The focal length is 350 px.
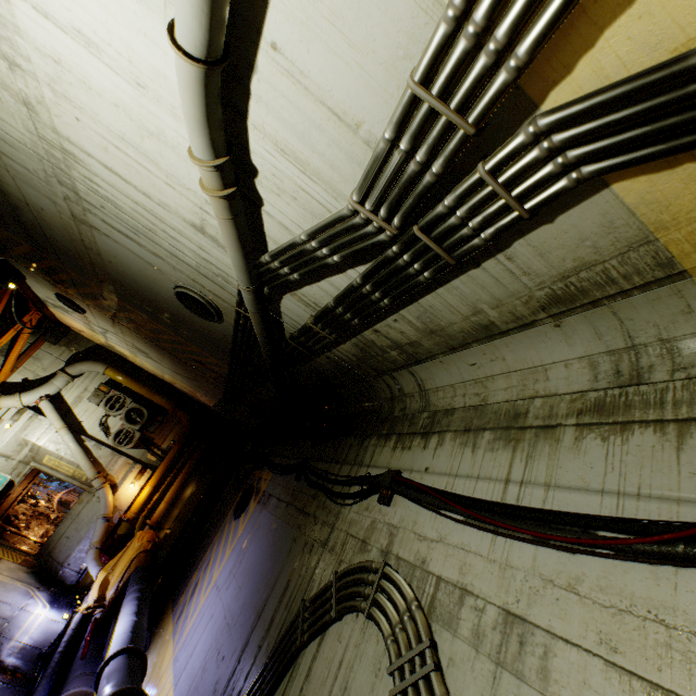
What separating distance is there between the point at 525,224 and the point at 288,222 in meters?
1.92

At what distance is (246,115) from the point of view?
240 centimetres

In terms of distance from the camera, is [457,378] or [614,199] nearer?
[614,199]

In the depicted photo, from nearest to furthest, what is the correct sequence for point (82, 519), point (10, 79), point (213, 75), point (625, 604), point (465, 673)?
point (625, 604) < point (213, 75) < point (465, 673) < point (10, 79) < point (82, 519)

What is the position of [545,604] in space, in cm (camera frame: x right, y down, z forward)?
(116, 150, 204)

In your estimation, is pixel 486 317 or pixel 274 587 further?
pixel 274 587

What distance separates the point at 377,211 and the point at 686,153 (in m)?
1.66

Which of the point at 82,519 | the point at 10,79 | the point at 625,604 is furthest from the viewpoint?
the point at 82,519

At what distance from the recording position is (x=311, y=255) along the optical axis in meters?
3.14

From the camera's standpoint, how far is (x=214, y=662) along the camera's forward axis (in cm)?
504

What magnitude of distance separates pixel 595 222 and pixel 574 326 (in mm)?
922

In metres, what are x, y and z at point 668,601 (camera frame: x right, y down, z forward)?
(1.51, 1.19, 1.64)

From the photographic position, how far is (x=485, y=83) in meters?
1.60

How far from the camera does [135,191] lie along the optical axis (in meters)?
3.77

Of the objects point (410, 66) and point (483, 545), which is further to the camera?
point (483, 545)

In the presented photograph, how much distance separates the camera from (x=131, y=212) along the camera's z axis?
4180 millimetres

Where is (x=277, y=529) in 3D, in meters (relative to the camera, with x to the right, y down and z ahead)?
(-1.20, 3.09, 5.95)

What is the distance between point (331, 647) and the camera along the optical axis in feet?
10.8

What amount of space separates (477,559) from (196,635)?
20.7 feet

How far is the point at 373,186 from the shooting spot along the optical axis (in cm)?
243

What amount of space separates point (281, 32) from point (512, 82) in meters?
1.26

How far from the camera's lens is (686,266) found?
1.98 metres

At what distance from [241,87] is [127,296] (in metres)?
6.10
